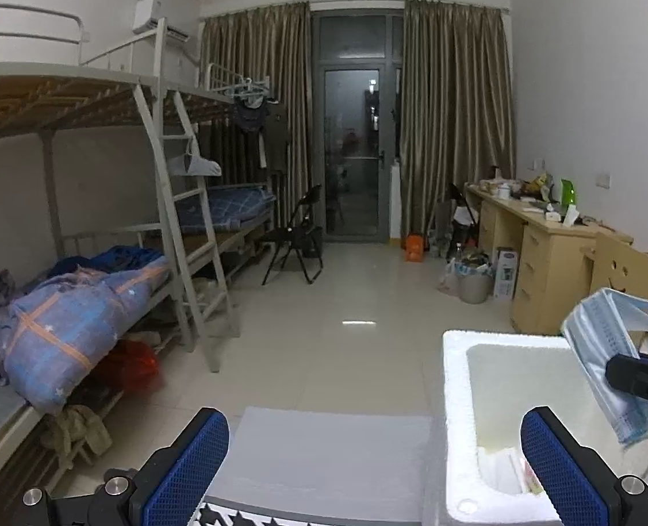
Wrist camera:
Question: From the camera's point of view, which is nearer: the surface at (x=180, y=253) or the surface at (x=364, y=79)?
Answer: the surface at (x=180, y=253)

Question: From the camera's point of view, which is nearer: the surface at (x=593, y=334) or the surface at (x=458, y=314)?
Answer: the surface at (x=593, y=334)

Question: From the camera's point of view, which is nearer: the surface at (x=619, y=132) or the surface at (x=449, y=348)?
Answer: the surface at (x=449, y=348)

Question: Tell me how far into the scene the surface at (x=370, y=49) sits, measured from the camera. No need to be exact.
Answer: approx. 330 centimetres

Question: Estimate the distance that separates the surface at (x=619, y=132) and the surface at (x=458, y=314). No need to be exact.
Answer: approx. 161 centimetres

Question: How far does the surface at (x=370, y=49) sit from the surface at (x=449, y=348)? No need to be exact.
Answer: approx. 388 centimetres

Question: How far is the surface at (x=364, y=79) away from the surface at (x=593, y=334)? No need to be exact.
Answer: approx. 385 centimetres

